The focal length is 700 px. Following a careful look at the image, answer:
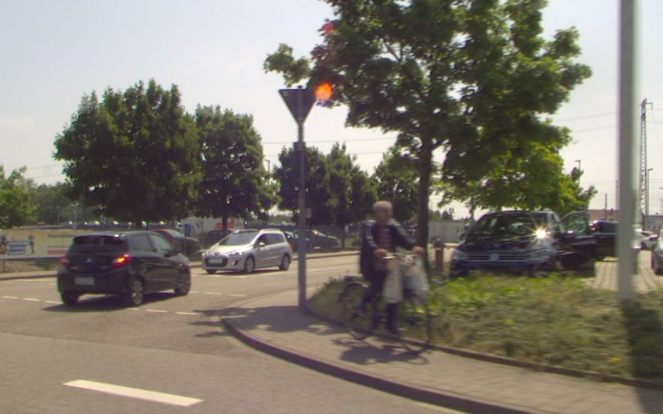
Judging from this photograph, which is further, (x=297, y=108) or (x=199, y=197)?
(x=199, y=197)

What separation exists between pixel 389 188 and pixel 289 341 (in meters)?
58.6

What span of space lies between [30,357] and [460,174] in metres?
11.3

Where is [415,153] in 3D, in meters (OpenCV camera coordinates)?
(1.93, -1.19, 16.52)

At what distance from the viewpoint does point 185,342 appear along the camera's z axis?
921cm

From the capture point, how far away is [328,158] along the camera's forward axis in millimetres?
51883

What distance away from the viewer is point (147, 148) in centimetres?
3135

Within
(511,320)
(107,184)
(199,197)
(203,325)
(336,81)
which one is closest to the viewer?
(511,320)

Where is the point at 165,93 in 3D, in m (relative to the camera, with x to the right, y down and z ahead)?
(-8.07, -5.29, 33.23)

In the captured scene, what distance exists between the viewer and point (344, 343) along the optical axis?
854 centimetres

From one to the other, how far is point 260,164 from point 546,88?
30.1 metres

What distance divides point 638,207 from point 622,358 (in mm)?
2469

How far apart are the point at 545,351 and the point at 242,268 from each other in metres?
17.6

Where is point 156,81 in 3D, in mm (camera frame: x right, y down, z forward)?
(-8574, -5878, 33494)

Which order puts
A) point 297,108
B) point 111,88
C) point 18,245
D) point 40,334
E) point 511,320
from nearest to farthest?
point 511,320 → point 40,334 → point 297,108 → point 18,245 → point 111,88

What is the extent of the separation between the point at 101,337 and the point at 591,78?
11.9 meters

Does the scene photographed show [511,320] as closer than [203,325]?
Yes

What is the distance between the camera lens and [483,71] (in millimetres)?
13974

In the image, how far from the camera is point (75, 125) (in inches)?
1233

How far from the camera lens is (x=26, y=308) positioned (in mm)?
12753

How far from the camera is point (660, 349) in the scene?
6.77m

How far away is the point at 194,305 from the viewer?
44.6 ft

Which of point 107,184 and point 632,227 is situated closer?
point 632,227
